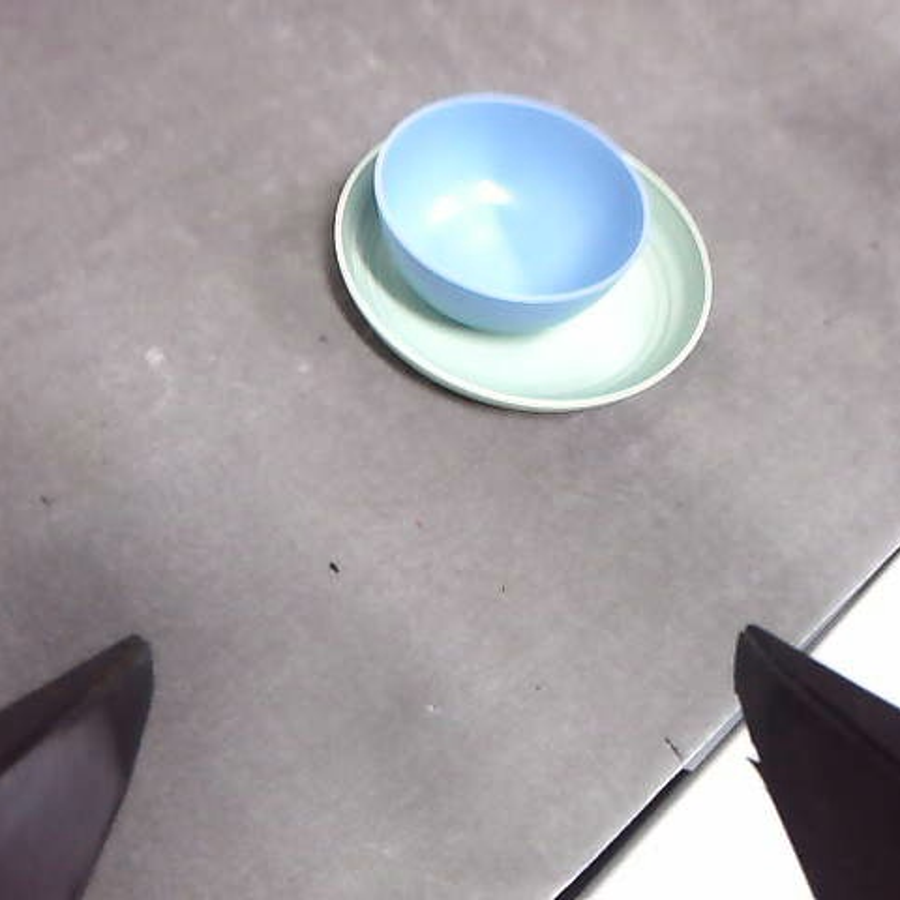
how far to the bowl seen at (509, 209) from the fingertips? 38.6 centimetres
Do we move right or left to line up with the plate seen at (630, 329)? right
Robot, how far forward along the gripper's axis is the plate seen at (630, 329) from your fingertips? 35.1 centimetres
